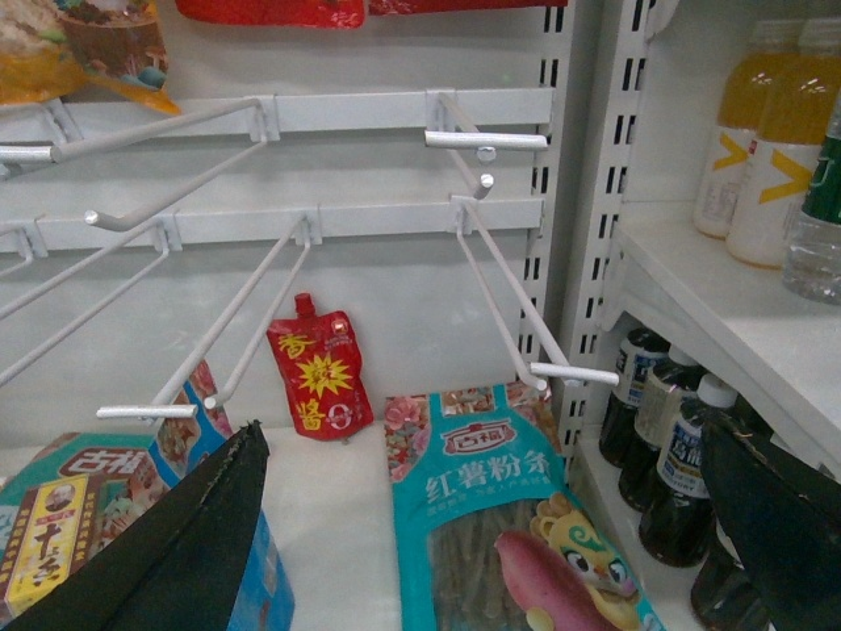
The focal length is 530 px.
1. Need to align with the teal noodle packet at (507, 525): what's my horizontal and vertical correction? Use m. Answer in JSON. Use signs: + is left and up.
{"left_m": -0.056, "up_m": -0.306}
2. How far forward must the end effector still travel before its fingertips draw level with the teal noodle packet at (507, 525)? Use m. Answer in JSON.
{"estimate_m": 0.232}
